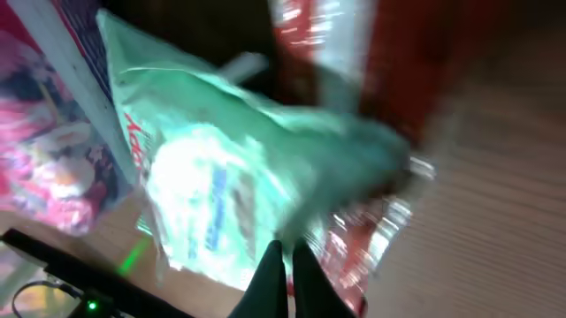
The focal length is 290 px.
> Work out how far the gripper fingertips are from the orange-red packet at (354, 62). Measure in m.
0.066
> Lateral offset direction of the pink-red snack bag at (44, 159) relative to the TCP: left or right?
left
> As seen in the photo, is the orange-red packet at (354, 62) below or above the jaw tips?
above
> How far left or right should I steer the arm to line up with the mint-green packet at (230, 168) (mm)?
14 to the left
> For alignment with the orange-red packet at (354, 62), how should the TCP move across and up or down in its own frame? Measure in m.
0.020 to the right, 0.062 up
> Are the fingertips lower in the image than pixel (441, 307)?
no
